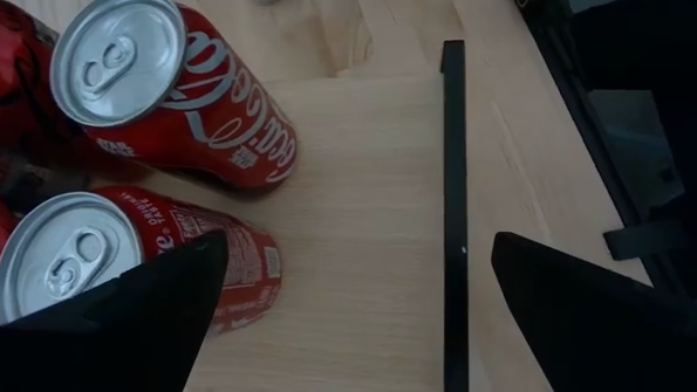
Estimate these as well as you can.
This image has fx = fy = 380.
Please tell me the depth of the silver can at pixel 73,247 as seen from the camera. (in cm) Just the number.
11.6

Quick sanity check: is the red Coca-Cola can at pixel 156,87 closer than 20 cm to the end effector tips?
yes

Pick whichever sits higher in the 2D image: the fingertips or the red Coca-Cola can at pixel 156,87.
the red Coca-Cola can at pixel 156,87

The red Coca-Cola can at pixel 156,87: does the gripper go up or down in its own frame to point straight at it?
up

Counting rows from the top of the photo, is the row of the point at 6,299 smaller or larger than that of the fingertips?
larger

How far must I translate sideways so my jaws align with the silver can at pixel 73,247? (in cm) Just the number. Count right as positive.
-8.9

